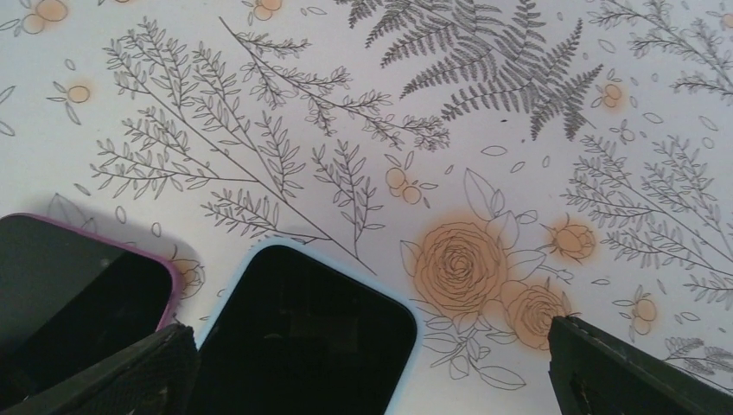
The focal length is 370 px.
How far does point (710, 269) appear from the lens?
0.176 meters

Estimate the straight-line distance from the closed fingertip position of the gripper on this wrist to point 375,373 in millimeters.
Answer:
49

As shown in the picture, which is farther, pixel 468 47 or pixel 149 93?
pixel 468 47

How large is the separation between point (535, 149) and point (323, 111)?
10.2cm

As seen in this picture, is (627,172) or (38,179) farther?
(627,172)

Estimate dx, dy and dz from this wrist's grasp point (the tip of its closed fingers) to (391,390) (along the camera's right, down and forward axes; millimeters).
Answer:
(7, 32, 41)

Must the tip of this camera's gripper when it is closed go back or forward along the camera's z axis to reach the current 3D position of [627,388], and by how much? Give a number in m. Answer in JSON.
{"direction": "back", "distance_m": 0.028}

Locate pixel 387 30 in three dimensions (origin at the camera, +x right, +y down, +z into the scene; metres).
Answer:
(0.010, -0.088, 0.181)

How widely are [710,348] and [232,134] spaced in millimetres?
235

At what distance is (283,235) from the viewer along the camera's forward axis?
0.155 m

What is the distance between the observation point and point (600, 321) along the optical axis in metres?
0.164

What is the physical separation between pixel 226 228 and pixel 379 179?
0.068 meters

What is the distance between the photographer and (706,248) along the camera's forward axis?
17.8cm

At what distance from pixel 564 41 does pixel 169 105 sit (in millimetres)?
197

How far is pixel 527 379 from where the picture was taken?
0.508ft

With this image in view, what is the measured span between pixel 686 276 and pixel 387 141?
0.508 ft

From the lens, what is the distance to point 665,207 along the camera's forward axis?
0.180 meters

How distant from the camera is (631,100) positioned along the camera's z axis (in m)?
0.190

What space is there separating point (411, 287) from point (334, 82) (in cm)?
9.9

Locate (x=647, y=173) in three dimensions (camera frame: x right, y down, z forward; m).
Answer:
(0.139, -0.019, 0.183)

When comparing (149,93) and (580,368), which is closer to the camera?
(580,368)

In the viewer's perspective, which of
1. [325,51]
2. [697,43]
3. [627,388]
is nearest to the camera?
[627,388]

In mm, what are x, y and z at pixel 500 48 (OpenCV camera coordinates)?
(67, -82, 187)

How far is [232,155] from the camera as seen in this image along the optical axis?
0.159 metres

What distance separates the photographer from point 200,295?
0.480 feet

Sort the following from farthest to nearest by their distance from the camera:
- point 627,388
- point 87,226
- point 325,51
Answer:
point 325,51 → point 87,226 → point 627,388

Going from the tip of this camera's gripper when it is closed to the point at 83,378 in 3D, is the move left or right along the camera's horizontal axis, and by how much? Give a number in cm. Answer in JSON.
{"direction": "left", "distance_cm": 5.3}
